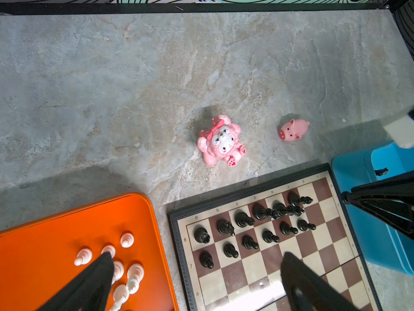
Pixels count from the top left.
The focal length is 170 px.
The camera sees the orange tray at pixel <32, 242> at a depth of 18.5 cm.
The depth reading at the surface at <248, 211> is 25.5 cm.
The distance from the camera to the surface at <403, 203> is 21.7 cm.
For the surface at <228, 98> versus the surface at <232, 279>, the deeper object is the surface at <228, 98>.
